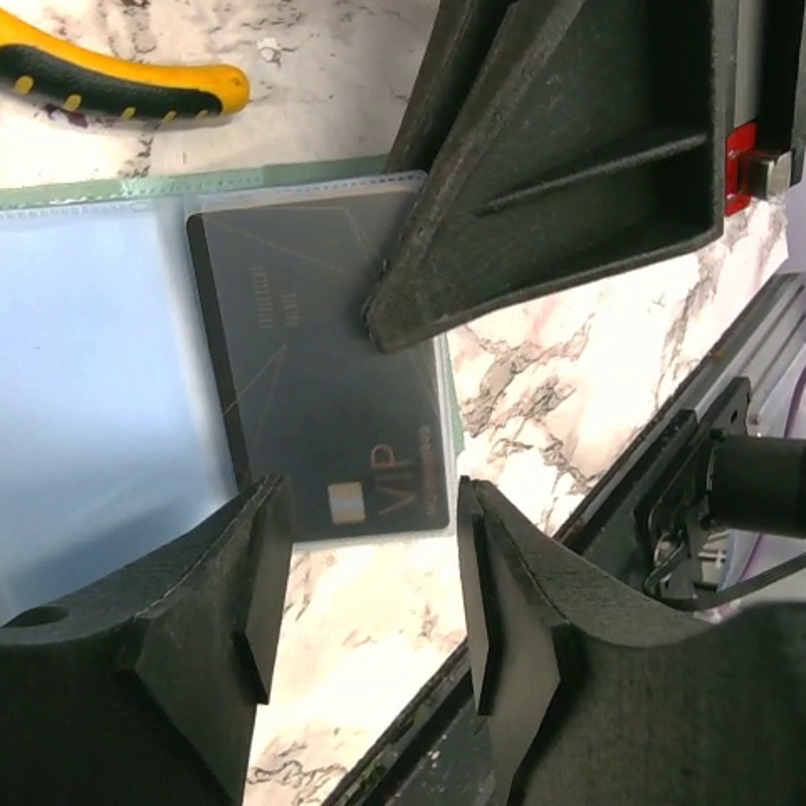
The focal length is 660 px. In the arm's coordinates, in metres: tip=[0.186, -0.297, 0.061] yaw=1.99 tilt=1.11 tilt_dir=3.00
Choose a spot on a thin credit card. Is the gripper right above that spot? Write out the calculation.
Thin credit card: pixel (328, 412)
Going straight down, the gripper lands at: (305, 485)
Gap right in the image: about 0.002 m
Gap up in the image: about 0.019 m
Image right, in the arm's axes = (cos(yaw), sin(yaw)) = (cos(1.99), sin(1.99)) = (-0.407, 0.913)
Image up, in the arm's axes = (-sin(yaw), cos(yaw)) = (-0.913, -0.407)
Move = gap right * image right + gap up * image up = 0.002 * (-0.407, 0.913) + 0.019 * (-0.913, -0.407) = (-0.018, -0.006) m
New position = tip + move = (0.186, -0.297) + (-0.018, -0.006) = (0.168, -0.303) m
Length of the move = sqrt((-0.018)^2 + (-0.006)^2) = 0.019 m
Lined up (within 0.02 m)? 0.019 < 0.02, so yes
